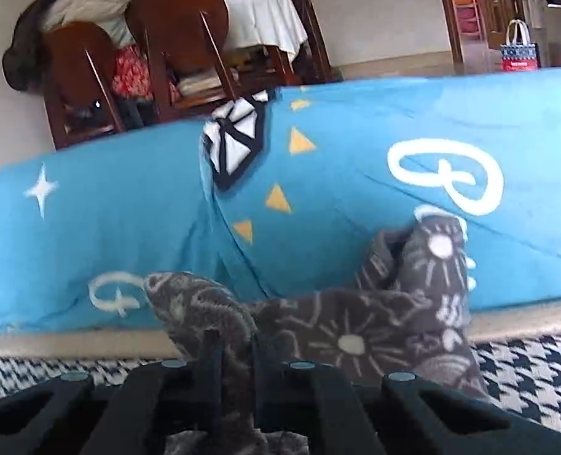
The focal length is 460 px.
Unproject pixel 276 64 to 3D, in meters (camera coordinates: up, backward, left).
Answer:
(0.651, -1.753, 0.008)

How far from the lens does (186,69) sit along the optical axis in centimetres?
149.9

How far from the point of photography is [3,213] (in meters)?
0.41

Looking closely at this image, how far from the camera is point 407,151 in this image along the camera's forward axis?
313 mm

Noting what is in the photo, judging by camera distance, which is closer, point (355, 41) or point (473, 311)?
point (473, 311)

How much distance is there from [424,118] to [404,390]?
10.41 inches

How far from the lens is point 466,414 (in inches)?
2.93

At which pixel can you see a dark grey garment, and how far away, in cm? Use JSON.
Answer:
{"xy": [355, 331], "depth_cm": 26.0}

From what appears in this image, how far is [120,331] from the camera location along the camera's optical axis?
389 mm

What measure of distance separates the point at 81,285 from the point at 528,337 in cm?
38.1

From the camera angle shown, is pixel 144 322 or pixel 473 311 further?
pixel 144 322

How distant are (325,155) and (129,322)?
225mm

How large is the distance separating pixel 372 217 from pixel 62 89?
1530 mm

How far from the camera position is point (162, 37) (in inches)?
56.15

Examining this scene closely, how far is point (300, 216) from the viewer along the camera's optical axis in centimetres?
33.8

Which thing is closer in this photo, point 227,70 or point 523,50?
point 227,70

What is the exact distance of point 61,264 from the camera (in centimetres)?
40.0

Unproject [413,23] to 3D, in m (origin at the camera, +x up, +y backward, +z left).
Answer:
(1.708, -3.482, -1.154)
